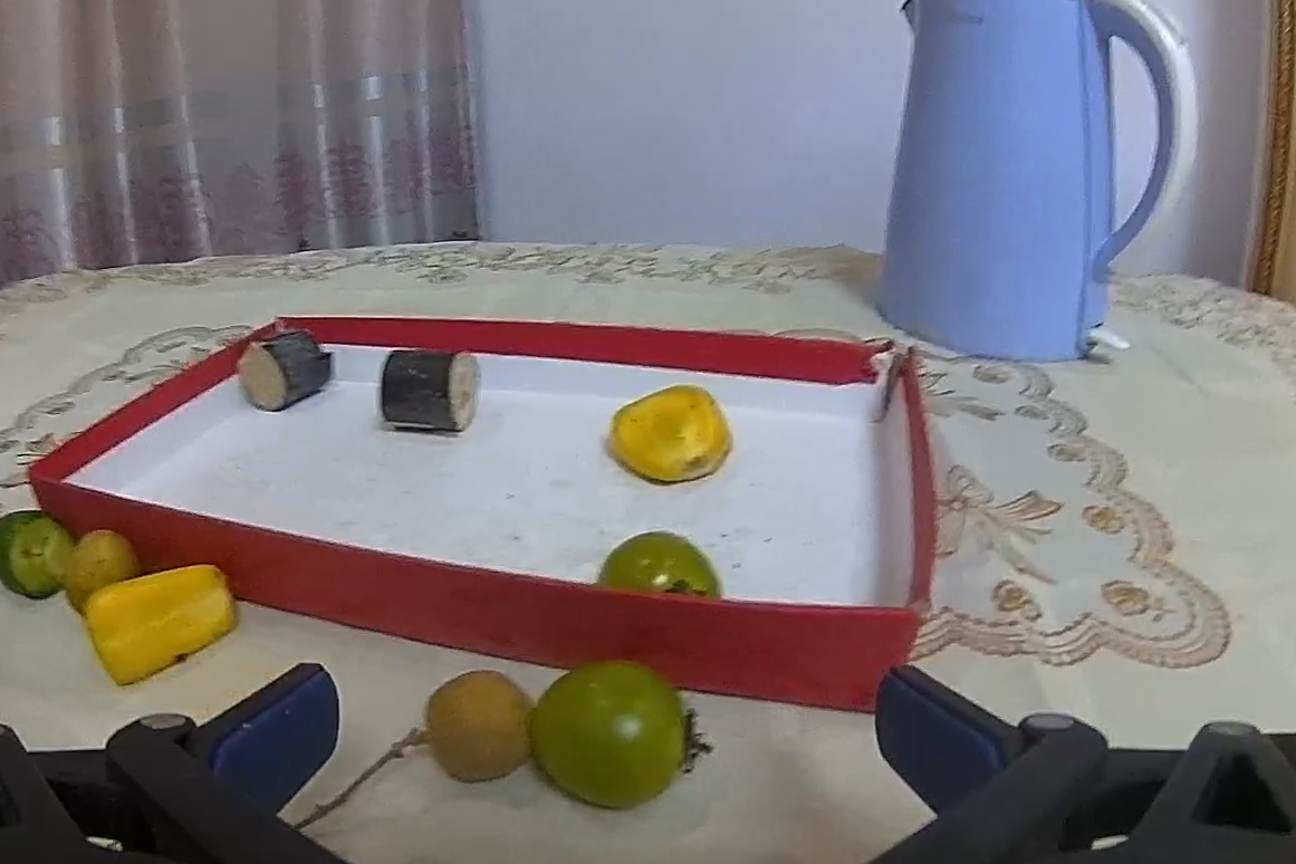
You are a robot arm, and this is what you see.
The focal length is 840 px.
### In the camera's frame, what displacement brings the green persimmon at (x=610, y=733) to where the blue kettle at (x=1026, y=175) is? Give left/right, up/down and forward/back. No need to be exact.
right by 23 cm, up by 22 cm, forward by 24 cm

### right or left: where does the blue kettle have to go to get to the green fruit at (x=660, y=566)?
left

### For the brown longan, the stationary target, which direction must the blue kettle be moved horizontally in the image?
left

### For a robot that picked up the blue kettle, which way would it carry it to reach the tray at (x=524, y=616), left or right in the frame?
left

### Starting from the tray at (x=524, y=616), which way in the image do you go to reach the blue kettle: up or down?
up

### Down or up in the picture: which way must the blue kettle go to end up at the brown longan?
down

